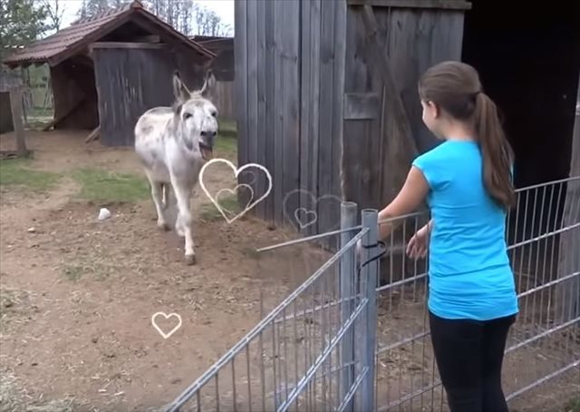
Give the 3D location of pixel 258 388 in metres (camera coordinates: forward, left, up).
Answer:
(3.63, 0.17, -1.02)

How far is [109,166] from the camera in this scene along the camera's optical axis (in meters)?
10.4

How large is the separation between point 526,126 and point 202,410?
23.3ft

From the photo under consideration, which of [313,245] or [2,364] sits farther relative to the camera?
[313,245]

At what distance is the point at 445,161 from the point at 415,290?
1.90 m

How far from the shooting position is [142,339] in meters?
4.38

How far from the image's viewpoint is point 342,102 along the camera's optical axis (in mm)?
5195

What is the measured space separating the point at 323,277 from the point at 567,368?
2261 millimetres

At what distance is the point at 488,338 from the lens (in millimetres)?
2359

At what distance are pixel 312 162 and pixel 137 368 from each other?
2732 millimetres

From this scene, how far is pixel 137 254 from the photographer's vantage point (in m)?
6.07

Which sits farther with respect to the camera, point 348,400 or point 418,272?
point 418,272

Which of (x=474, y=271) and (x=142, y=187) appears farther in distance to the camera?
(x=142, y=187)

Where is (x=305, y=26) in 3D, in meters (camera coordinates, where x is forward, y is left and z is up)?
(5.83, -0.14, 1.61)

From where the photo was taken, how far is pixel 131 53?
1185 centimetres

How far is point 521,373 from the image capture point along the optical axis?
3.87 metres

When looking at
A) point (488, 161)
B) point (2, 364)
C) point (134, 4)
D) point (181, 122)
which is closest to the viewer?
point (488, 161)

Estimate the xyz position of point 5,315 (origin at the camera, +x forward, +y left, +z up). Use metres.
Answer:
(4.75, 2.08, -0.80)

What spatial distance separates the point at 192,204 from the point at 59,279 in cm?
249

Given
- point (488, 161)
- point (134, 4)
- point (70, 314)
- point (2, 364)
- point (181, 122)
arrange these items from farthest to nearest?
point (134, 4) → point (181, 122) → point (70, 314) → point (2, 364) → point (488, 161)

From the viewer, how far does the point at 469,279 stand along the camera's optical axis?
89.8 inches

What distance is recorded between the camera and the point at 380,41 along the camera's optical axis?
16.3 ft

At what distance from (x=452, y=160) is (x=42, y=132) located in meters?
12.9
